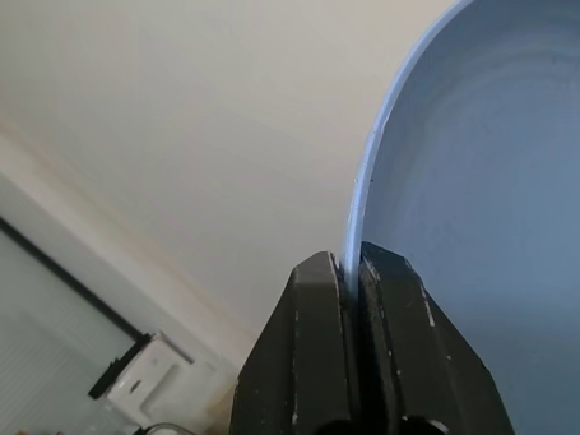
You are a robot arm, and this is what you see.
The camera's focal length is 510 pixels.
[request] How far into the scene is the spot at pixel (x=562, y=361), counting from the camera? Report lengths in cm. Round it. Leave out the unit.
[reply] 13
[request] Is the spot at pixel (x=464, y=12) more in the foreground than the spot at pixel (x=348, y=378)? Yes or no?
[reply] no
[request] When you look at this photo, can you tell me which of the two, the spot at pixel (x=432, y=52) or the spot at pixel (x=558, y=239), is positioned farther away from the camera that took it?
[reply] spot at pixel (x=558, y=239)
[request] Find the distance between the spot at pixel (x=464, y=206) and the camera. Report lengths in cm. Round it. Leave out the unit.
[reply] 13
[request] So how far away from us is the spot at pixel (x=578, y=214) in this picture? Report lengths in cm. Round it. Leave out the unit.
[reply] 15
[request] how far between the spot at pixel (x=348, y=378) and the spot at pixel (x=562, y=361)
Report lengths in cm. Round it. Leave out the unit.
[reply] 10
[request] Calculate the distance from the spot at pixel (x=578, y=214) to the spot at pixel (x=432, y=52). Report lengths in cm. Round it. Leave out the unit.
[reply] 7
